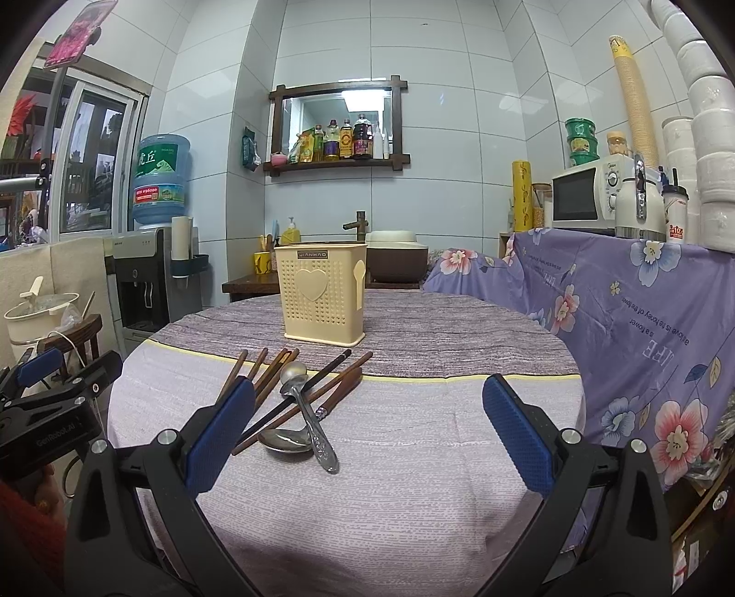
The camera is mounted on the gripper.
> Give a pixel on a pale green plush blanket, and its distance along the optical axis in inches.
Not in view
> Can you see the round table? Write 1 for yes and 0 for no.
1
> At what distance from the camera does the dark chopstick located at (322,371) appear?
Approximately 13.6 inches
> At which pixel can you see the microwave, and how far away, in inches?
(583,193), 29.4 inches
